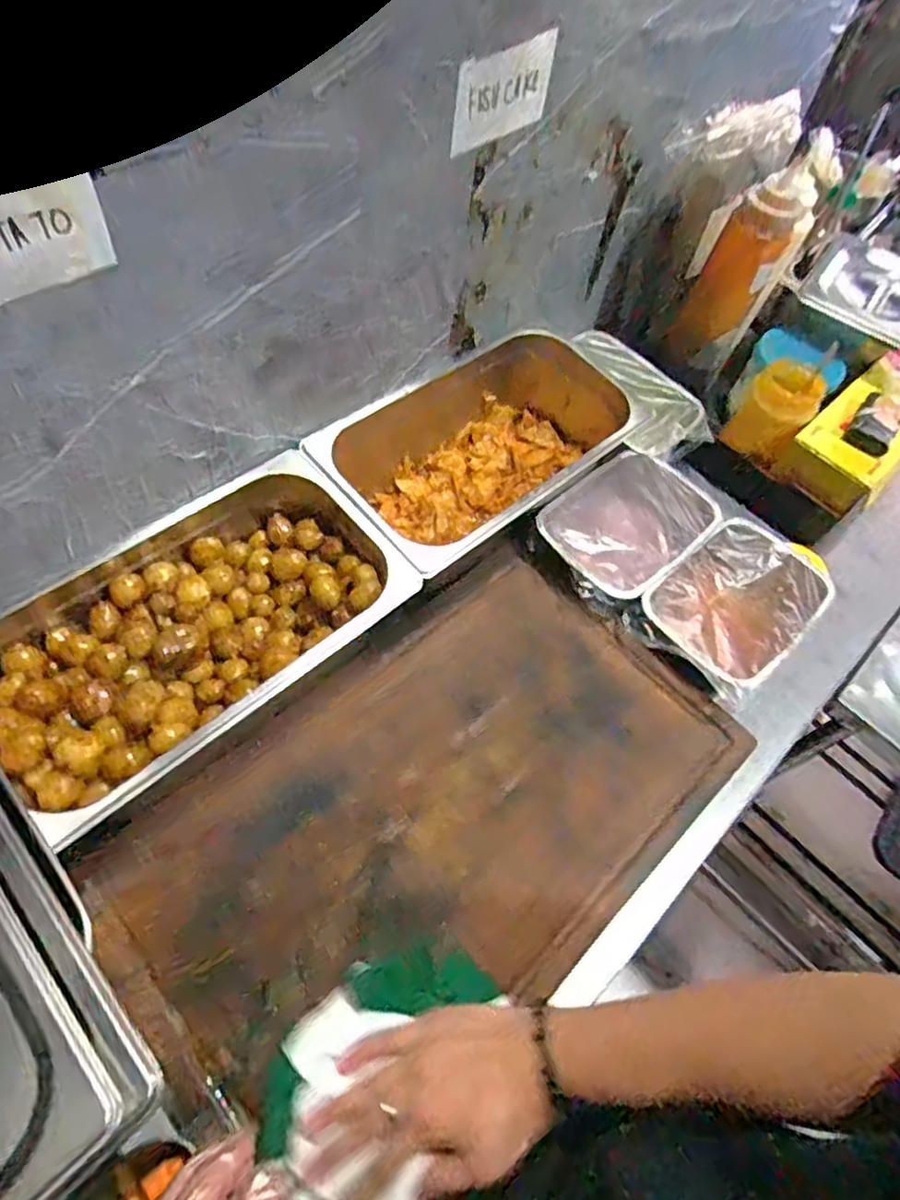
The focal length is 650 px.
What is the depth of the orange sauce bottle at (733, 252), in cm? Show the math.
Edge pixels: (804, 167), (678, 358)
Real size ≈ 25.1 cm
Size in the image = √((804 − 678)² + (358 − 167)²) = 229 px
Distance = focal length × real size / size in the image = 650 × 25.1 / 229 = 71.2 cm
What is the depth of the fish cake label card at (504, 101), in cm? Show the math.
Edge pixels: (556, 28), (452, 158)
Real size ≈ 12.0 cm
Size in the image = √((556 − 452)² + (158 − 28)²) = 166 px
Distance = focal length × real size / size in the image = 650 × 12.0 / 166 = 47.0 cm
